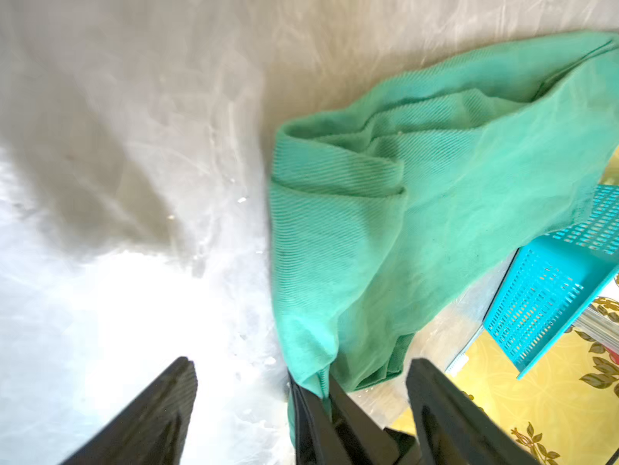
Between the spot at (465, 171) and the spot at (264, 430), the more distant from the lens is the spot at (264, 430).
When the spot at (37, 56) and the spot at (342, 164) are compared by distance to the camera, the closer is the spot at (37, 56).
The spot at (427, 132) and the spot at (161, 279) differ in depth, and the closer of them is the spot at (161, 279).
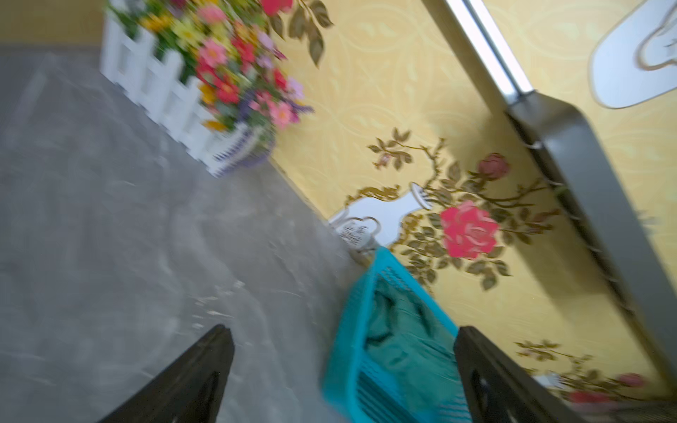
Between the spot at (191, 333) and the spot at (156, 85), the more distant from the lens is the spot at (156, 85).
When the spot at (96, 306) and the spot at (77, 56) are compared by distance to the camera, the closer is the spot at (96, 306).
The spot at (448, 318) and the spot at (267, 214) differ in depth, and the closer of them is the spot at (267, 214).
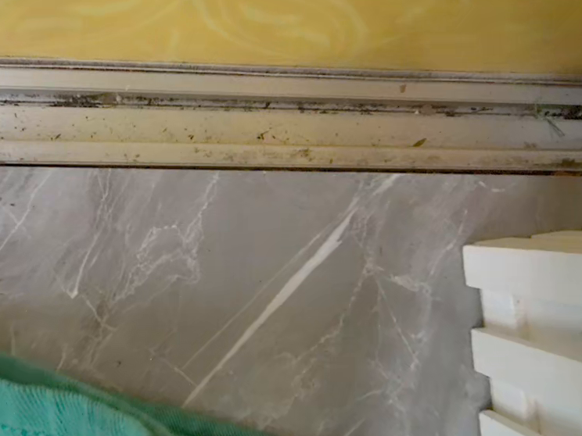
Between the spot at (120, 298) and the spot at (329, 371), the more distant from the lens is the spot at (329, 371).
